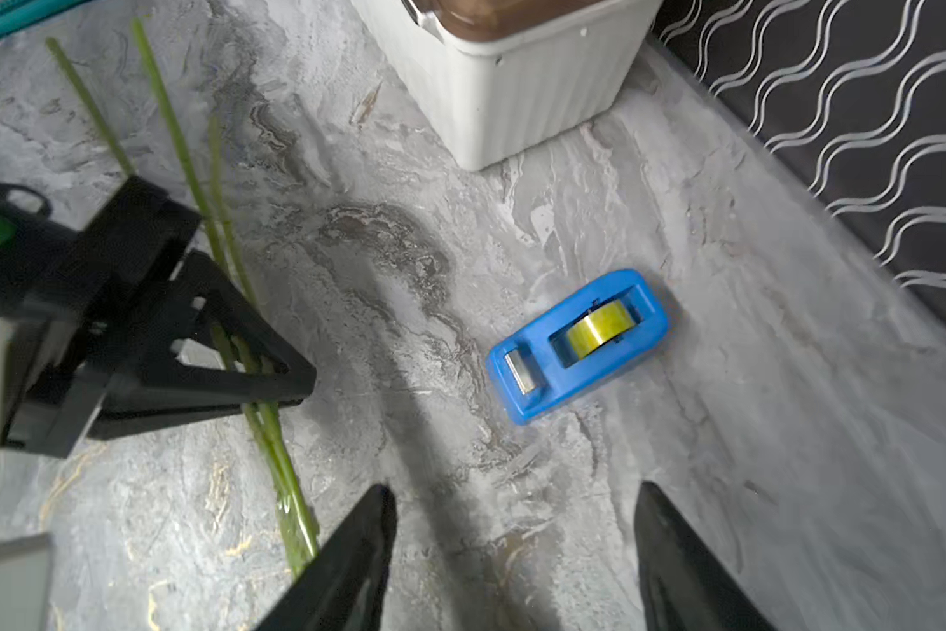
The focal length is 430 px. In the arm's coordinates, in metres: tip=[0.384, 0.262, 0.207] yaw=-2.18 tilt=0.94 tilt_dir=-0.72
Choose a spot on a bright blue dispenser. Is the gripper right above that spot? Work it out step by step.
Bright blue dispenser: pixel (538, 386)
Spot straight below the gripper: (471, 503)
Offset right in the image: about 0.036 m
Offset up in the image: about 0.060 m
Image right, in the arm's axes = (cos(yaw), sin(yaw)) = (cos(-2.18), sin(-2.18)) = (-0.572, -0.820)
Image up, in the arm's axes = (-sin(yaw), cos(yaw)) = (0.820, -0.572)
Move = offset right * image right + offset up * image up = 0.036 * (-0.572, -0.820) + 0.060 * (0.820, -0.572) = (0.029, -0.064) m
Goal = tip + move = (0.384, 0.262) + (0.029, -0.064) = (0.413, 0.198) m
Distance to move = sqrt(0.029^2 + (-0.064)^2) = 0.070 m
Lined up (within 0.02 m)? 0.070 >= 0.02, so no
